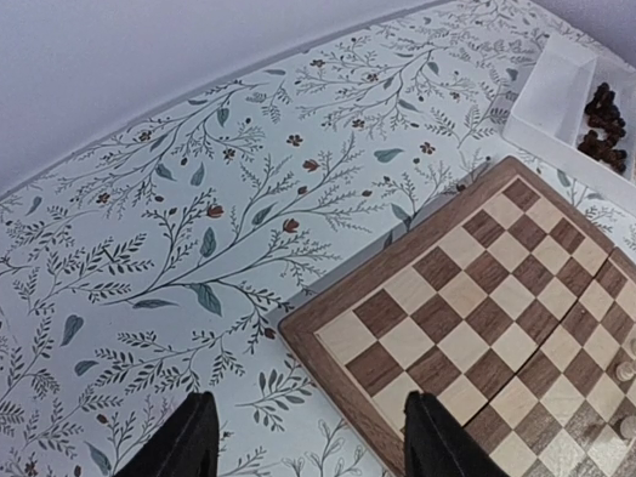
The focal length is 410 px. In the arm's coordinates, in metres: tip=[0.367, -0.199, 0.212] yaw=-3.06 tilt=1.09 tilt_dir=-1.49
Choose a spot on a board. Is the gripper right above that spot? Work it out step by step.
Board: pixel (505, 308)
Where the gripper would land: (314, 451)
Gap right in the image ≈ 0.150 m
Gap up in the image ≈ 0.094 m
Image right, in the arm's axes = (cos(yaw), sin(yaw)) = (cos(-3.06), sin(-3.06)) = (-0.997, -0.082)
Image up, in the arm's axes = (-sin(yaw), cos(yaw)) = (0.082, -0.997)
Move = gap right × image right + gap up × image up = 0.150 × (-0.997, -0.082) + 0.094 × (0.082, -0.997) = (-0.142, -0.106) m
Target = tip + move = (0.367, -0.199) + (-0.142, -0.106) = (0.225, -0.305) m
Distance to move = √((-0.142)² + (-0.106)²) = 0.177 m
Lined up (within 0.02 m)? 0.177 ≥ 0.02, so no
